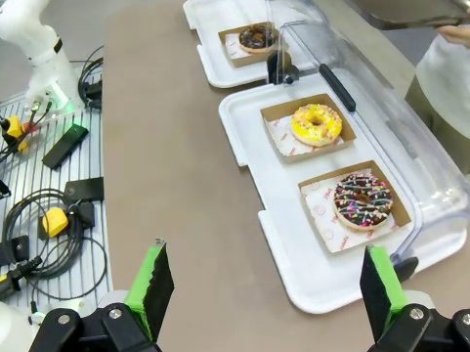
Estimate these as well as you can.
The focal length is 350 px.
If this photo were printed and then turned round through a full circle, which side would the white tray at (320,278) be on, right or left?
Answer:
Right
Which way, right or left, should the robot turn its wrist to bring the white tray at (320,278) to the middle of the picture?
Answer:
Right
